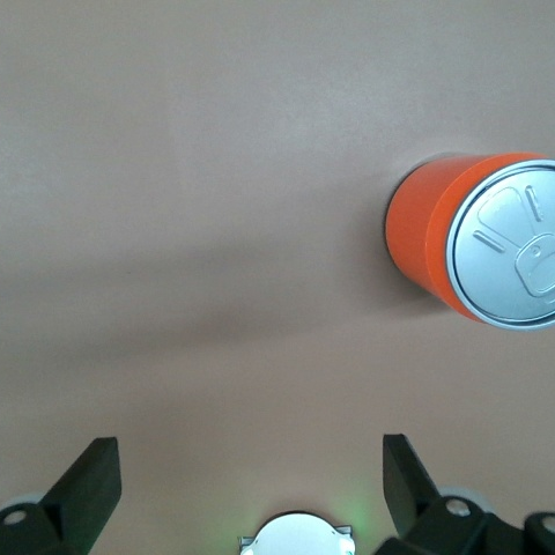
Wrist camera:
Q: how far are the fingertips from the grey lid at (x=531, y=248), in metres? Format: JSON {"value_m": 0.373}
